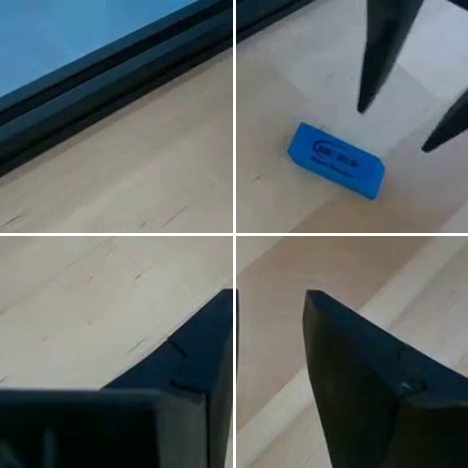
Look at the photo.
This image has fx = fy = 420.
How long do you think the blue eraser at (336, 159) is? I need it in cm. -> 4.9
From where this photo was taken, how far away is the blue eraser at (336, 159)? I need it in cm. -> 20.6
